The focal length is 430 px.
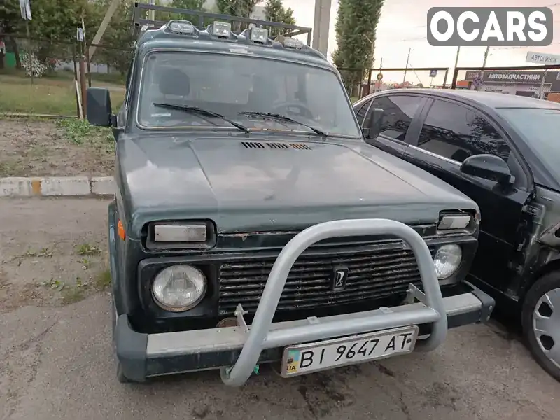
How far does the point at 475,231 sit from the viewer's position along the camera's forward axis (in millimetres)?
2555

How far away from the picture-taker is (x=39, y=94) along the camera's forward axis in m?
14.3

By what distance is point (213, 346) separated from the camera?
1939 mm

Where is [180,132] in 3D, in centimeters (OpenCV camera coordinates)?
(-68, -53, 296)

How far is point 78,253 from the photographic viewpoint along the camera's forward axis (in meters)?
4.23

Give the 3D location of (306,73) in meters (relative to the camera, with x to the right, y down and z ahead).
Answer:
(0.22, -1.15, 3.60)

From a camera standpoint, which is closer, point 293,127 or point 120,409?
point 120,409

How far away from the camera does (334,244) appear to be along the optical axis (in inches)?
84.4

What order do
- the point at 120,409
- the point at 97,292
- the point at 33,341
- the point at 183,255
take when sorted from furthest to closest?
the point at 97,292
the point at 33,341
the point at 120,409
the point at 183,255

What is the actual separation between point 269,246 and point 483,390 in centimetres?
192

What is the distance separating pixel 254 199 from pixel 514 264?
7.51ft

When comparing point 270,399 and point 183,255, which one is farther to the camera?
point 270,399

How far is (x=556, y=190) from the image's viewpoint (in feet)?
9.98

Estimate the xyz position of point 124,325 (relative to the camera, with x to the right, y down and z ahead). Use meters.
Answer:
(-0.73, 0.54, 2.01)

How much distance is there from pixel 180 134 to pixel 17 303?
191cm

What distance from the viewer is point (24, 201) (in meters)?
5.47

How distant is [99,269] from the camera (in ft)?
13.1

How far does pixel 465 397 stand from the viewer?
278 centimetres

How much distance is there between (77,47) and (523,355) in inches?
540

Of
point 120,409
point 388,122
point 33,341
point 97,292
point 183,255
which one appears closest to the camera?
point 183,255

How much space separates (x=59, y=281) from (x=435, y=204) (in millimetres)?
3157

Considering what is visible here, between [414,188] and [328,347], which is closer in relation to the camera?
[328,347]

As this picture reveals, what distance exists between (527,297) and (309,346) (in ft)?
6.69
